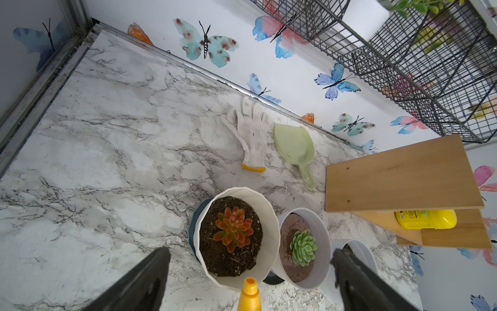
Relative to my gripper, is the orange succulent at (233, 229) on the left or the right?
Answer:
left
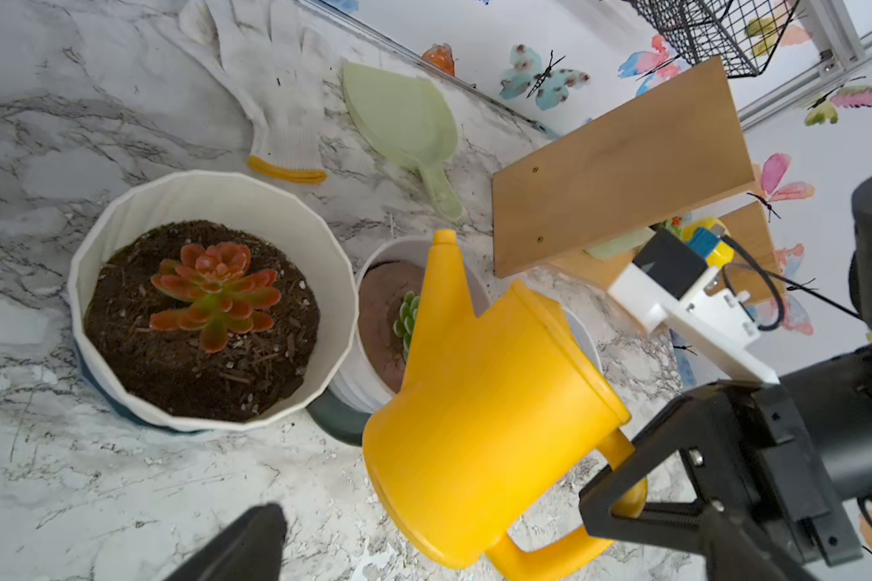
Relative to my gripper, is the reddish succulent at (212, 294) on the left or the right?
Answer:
left
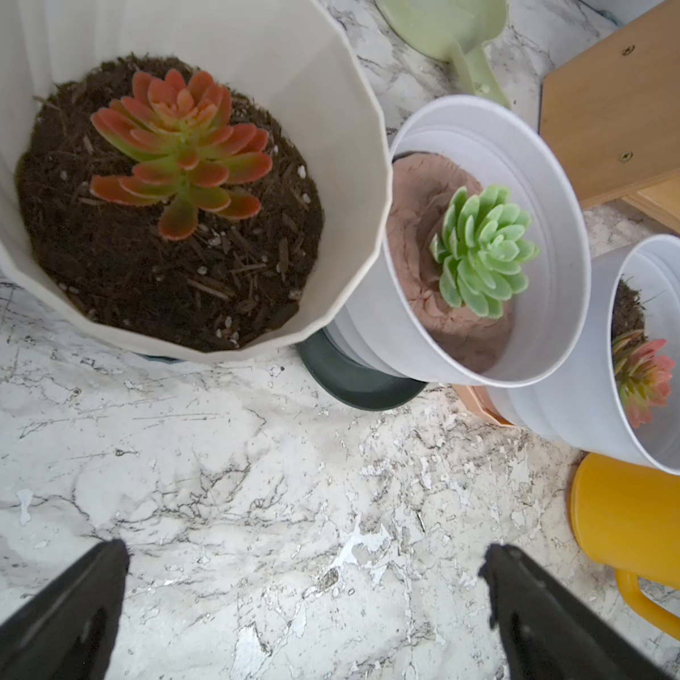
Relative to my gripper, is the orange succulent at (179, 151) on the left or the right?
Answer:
left
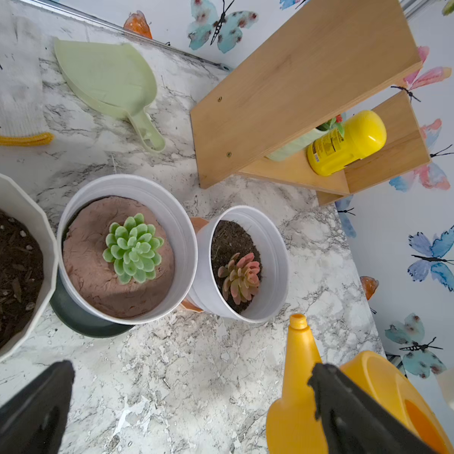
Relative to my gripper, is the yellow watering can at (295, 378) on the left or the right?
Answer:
right
